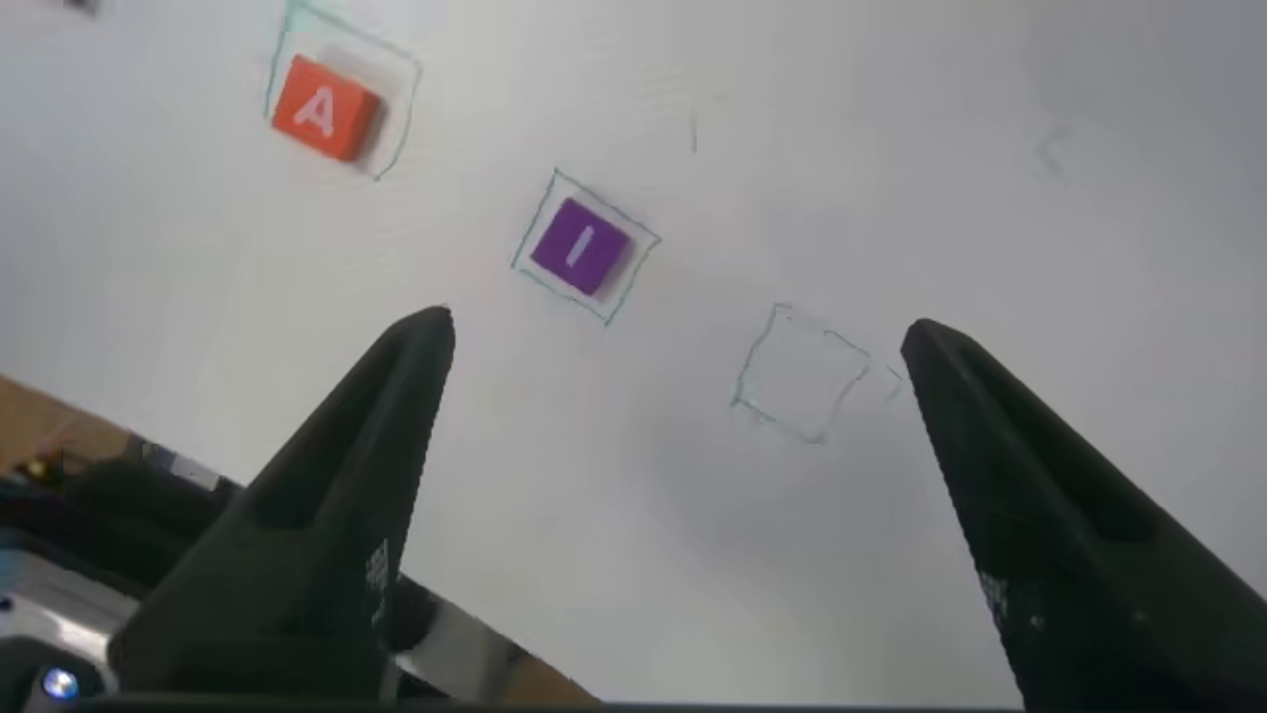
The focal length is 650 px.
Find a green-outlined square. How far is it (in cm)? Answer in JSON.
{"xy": [565, 189], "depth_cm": 27.0}
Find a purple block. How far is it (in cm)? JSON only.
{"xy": [579, 250], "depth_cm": 26.2}
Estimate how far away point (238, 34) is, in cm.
25.6
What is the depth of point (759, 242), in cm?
27.4
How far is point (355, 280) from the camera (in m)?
0.28
